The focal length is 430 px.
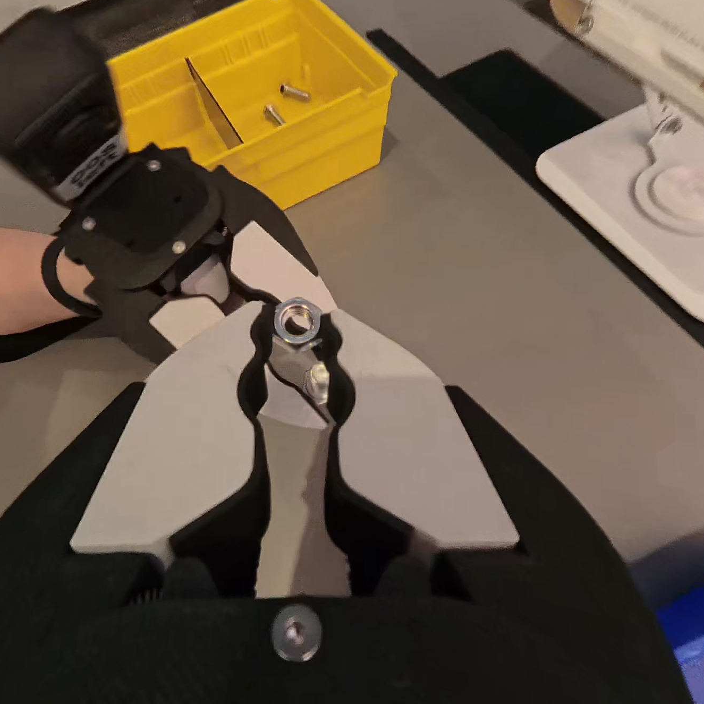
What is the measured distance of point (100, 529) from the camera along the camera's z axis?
0.062 metres

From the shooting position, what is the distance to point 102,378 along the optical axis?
37.0 centimetres

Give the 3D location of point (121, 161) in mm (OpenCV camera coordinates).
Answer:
(-107, -88, 181)

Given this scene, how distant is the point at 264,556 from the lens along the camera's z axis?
309 mm

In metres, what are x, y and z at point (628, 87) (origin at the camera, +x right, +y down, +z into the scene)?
(0.292, -0.287, 0.488)

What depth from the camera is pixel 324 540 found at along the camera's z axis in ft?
1.027

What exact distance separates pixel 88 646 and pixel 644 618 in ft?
0.227

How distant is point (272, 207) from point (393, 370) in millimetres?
130

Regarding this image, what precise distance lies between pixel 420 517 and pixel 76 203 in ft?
0.641

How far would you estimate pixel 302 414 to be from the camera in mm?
192

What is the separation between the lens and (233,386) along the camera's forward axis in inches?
3.64

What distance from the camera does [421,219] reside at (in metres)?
0.429

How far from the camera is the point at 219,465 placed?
7.5 centimetres

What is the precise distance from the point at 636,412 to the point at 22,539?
382 millimetres

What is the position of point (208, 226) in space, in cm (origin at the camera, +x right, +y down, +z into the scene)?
(-6.8, -5.8, 18.7)

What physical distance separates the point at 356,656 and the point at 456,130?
20.50 inches

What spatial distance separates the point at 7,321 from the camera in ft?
1.101
